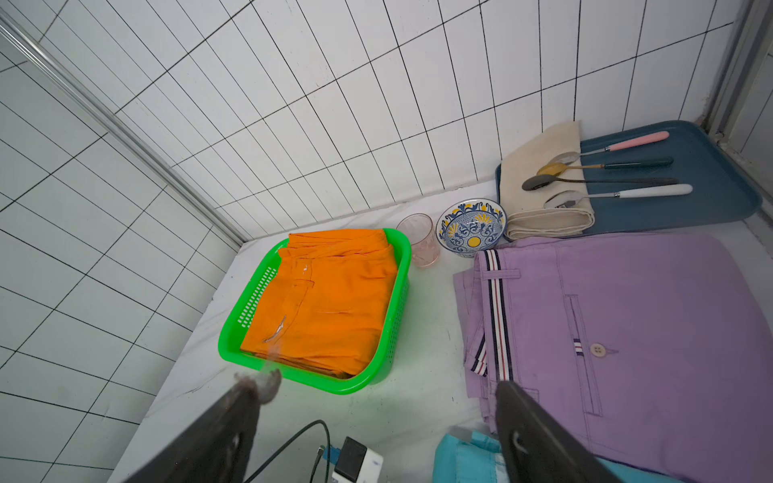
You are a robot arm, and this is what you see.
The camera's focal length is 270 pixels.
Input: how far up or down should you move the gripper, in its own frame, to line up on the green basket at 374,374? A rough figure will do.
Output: 8 inches down.
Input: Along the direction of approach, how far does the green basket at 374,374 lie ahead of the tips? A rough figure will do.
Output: 7 inches.
